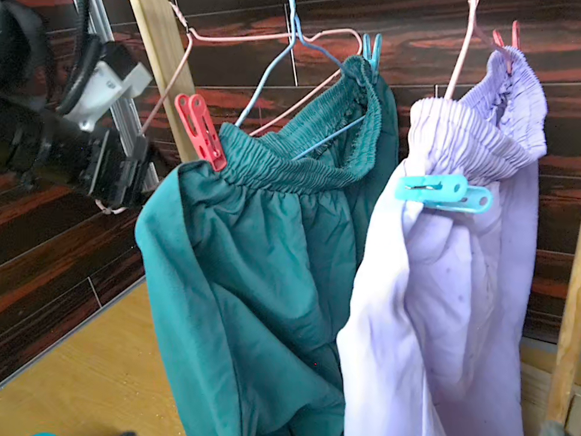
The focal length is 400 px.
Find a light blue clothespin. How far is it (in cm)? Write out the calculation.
Pixel: (440, 191)
Edges: (397, 188), (492, 196)
Apparent size = √((492 - 397)² + (196 - 188)²) = 95 px
Real size ≈ 5.1 cm
Depth = focal length · real size / apparent size = 400 · 5.1 / 95 = 21.5 cm
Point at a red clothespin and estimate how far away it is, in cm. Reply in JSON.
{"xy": [188, 105], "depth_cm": 28.9}
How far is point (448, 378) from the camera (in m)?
0.26
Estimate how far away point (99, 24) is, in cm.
79.8
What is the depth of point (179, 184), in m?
0.29
